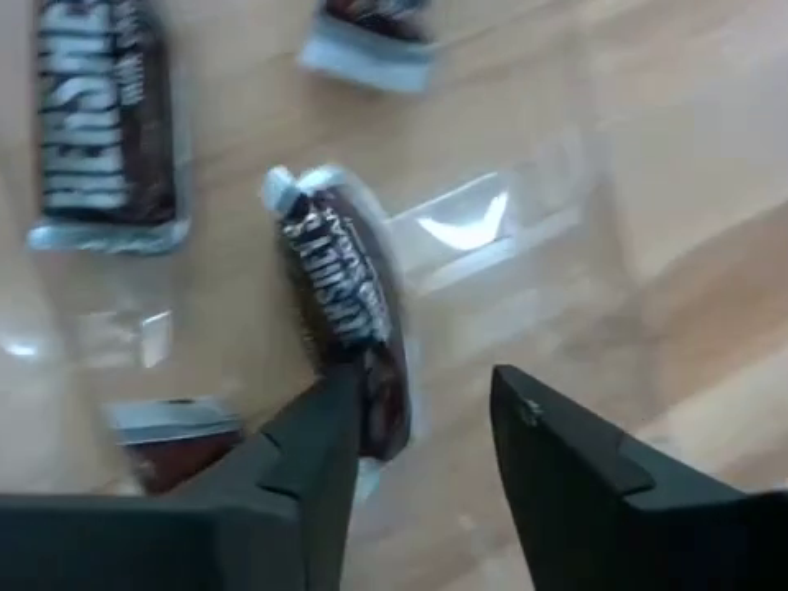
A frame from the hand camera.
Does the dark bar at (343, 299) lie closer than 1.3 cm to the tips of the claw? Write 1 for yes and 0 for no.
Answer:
0
